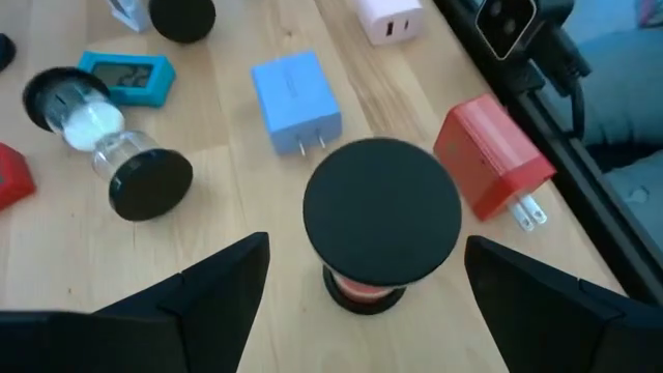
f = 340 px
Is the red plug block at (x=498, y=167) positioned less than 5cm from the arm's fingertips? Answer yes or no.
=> no
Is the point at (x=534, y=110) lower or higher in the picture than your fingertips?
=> higher
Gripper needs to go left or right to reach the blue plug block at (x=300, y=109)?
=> left
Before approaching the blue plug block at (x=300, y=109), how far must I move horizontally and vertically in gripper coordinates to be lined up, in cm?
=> 3.1cm left, 3.2cm up
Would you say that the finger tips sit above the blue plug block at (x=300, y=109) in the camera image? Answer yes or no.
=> no
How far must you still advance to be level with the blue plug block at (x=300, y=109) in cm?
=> 11.0cm
